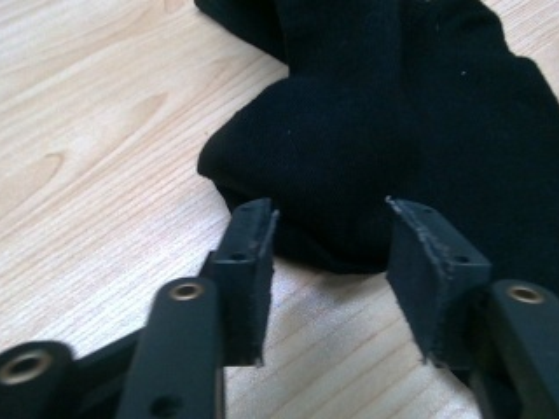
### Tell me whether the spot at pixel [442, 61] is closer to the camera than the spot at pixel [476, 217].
No.

